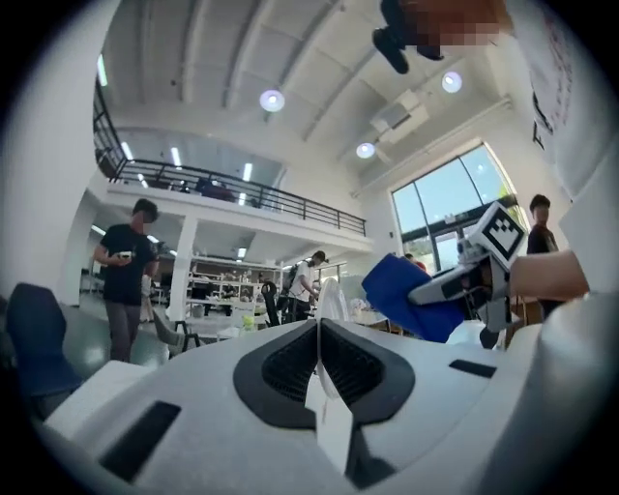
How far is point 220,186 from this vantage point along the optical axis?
324.8cm

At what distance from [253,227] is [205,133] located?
10.602 ft

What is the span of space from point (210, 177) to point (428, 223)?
6108 mm

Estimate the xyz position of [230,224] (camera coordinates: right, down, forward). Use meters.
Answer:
(-1.787, -0.480, 2.858)

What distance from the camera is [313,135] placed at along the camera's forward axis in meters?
4.308

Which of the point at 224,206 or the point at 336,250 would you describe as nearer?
the point at 224,206

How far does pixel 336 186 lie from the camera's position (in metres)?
5.336

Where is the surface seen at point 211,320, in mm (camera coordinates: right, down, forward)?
(-2150, 1531, 2499)

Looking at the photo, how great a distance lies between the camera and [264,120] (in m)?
3.847

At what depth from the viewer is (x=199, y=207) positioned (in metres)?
2.516

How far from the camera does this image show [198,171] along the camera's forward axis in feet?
9.076

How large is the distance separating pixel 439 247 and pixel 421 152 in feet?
9.268

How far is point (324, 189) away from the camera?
16.345 ft

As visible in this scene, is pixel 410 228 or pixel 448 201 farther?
pixel 410 228

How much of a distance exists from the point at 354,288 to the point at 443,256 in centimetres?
314.6

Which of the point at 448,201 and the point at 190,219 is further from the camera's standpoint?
the point at 448,201

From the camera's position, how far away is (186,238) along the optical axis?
2296 mm
